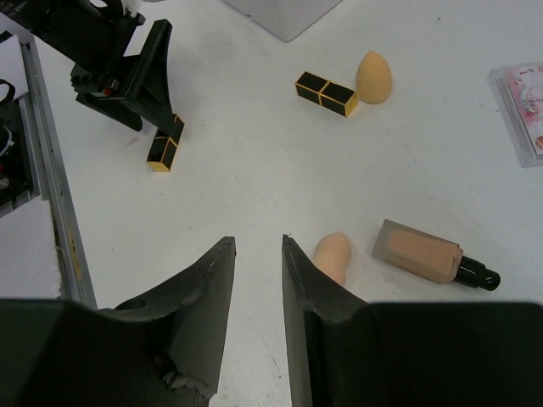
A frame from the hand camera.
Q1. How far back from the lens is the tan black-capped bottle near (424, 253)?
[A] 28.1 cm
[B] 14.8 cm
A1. [A]

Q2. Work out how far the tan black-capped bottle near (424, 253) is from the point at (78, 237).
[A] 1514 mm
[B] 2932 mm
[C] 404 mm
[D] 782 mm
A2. [C]

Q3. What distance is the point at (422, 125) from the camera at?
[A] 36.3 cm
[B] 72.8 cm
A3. [A]

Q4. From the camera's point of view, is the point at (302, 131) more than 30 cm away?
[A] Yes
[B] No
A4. [A]

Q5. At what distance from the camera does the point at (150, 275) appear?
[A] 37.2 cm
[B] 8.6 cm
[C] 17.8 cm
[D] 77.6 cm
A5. [A]

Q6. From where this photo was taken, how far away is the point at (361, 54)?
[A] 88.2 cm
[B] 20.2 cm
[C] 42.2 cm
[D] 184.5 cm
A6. [C]

